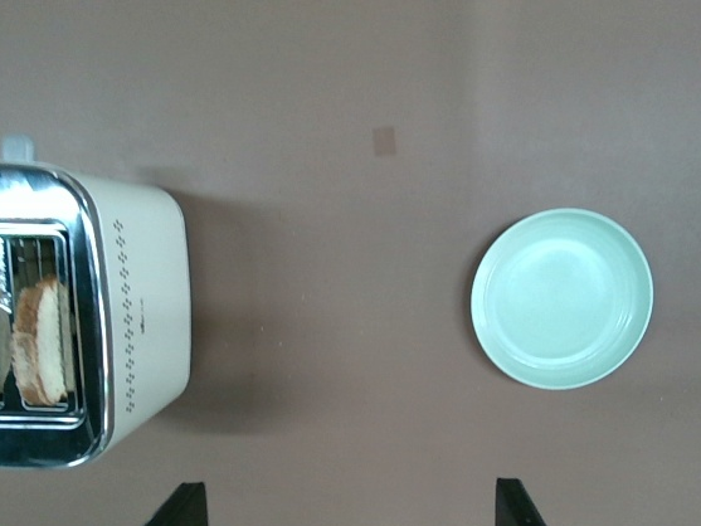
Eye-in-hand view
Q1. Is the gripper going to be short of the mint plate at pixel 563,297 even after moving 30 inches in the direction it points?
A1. No

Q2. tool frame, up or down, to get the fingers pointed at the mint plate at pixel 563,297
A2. Up

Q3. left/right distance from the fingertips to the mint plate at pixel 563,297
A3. 21.0 centimeters right

